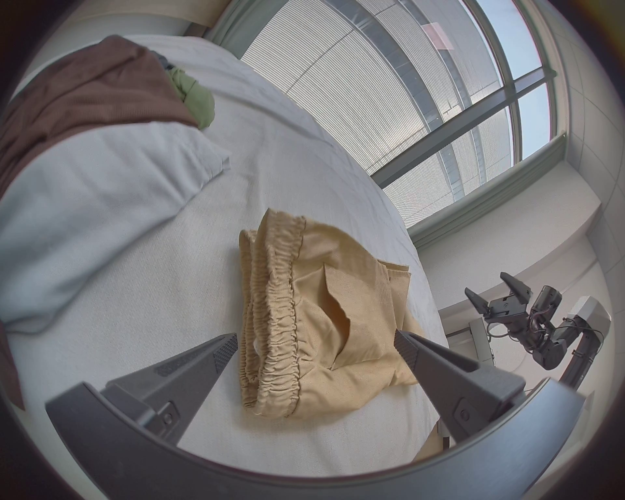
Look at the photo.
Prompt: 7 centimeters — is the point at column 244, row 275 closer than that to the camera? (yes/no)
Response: No.

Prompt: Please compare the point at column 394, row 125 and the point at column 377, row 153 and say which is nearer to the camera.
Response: The point at column 394, row 125 is closest.

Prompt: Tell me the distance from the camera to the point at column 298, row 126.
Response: Estimated at 48.4 centimeters.

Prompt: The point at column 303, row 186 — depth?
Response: 31.1 centimeters, roughly.

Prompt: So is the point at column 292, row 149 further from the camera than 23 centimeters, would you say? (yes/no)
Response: Yes.

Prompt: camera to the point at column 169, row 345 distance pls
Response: It's about 8.2 centimeters away.

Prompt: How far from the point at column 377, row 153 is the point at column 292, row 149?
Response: 112.6 centimeters or so.

